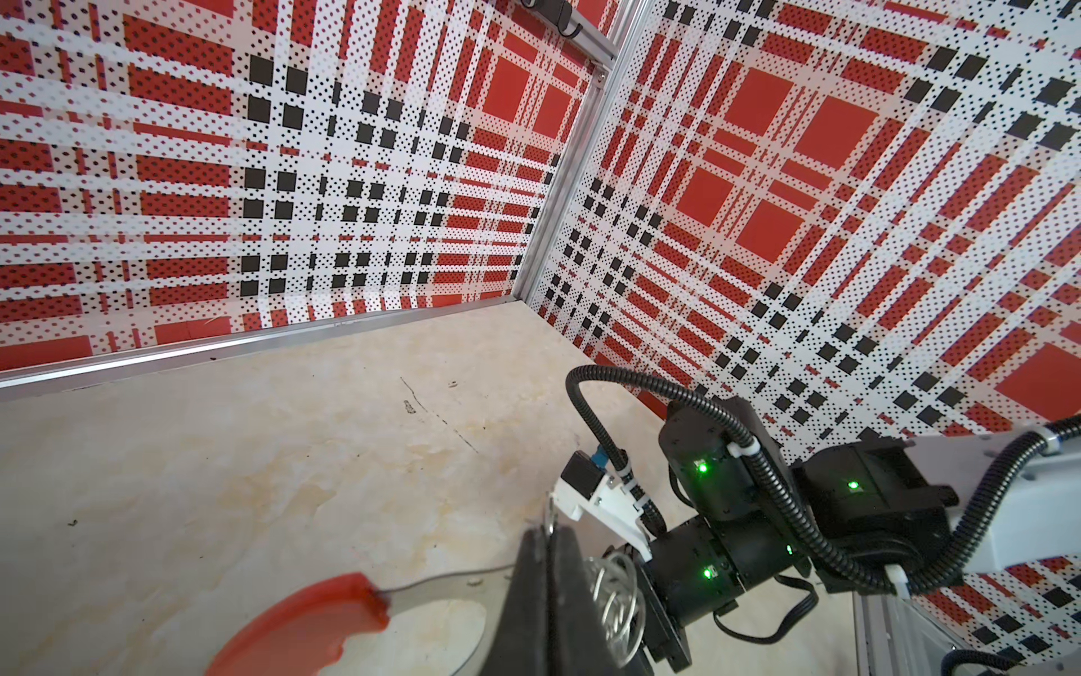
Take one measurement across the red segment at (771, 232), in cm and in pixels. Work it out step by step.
Physical size ≈ 6.4 cm
Edges: (750, 219), (787, 242)
Size in pixels = √((787 − 750)² + (242 − 219)²) = 44 px
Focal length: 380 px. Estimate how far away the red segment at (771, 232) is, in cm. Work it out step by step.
Distance from the camera = focal length × physical size ÷ size in pixels = 380 × 6.4 ÷ 44 = 55.3 cm
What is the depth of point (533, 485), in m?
0.455
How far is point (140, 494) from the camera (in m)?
0.297
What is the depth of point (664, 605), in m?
0.273
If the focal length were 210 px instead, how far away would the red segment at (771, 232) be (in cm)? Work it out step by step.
Distance from the camera = focal length × physical size ÷ size in pixels = 210 × 6.4 ÷ 44 = 30.5 cm
